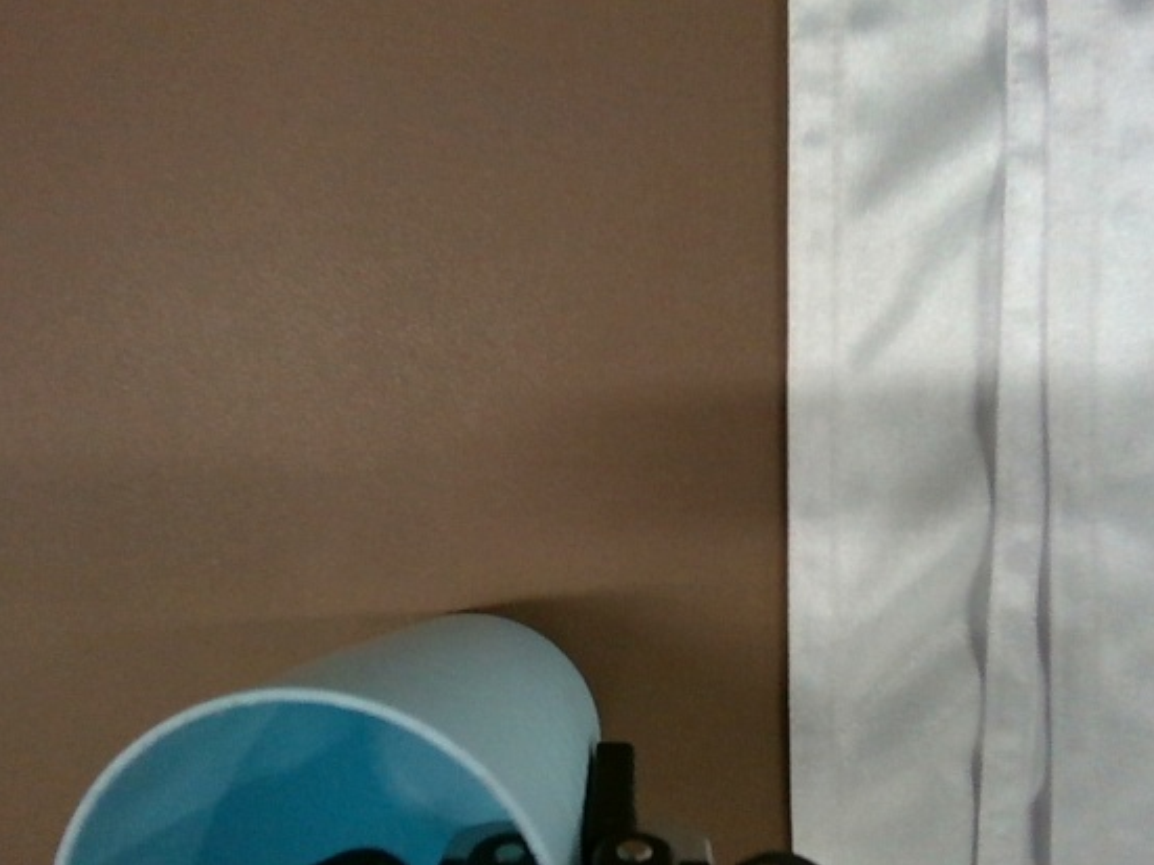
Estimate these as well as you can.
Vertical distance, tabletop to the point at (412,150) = 0.0 centimeters.
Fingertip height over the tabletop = 2.7 centimeters.
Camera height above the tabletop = 18.1 centimeters.
